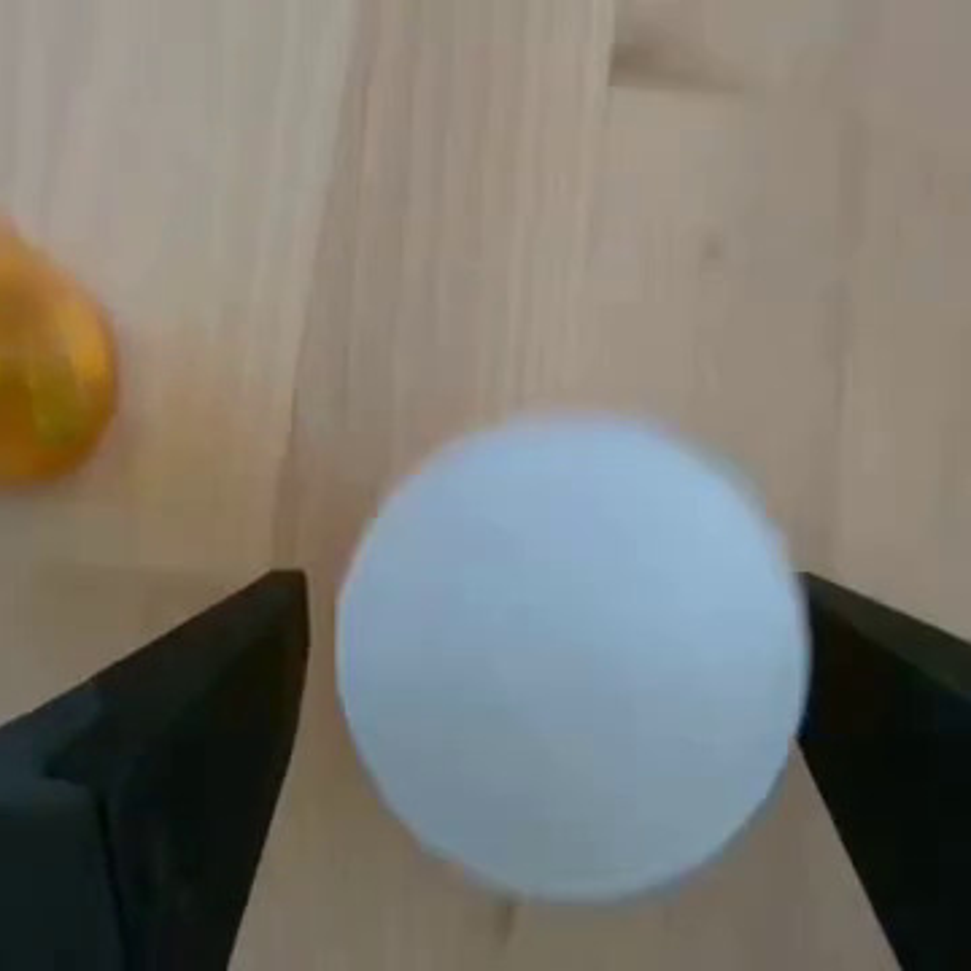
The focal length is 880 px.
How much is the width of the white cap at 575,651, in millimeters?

approx. 42 millimetres

